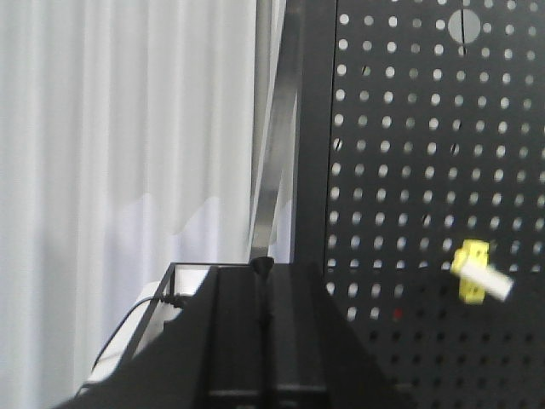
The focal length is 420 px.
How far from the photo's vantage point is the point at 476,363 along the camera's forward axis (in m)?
0.288

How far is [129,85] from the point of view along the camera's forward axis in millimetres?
960

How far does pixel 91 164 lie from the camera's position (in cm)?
96.6

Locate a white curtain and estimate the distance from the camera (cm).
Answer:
(120, 170), 97.2 cm

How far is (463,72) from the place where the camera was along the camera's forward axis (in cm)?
27.7

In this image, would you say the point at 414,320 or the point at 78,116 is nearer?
the point at 414,320

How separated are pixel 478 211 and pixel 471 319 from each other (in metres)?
0.074

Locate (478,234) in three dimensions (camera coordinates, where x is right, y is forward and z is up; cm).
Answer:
(14.7, 28.3, -3.2)

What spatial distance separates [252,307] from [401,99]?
22.1 cm

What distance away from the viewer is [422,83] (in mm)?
276

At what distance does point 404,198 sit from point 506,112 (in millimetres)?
89

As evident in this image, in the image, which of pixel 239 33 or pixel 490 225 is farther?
pixel 239 33

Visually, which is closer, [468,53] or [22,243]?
[468,53]

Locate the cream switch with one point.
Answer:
(473, 271)

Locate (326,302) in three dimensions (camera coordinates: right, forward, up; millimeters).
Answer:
(15, 95, -26)

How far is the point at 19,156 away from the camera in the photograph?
94.6 cm

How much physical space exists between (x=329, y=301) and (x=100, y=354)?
1.682ft

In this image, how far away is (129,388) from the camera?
64 millimetres

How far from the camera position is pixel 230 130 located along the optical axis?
3.226 ft
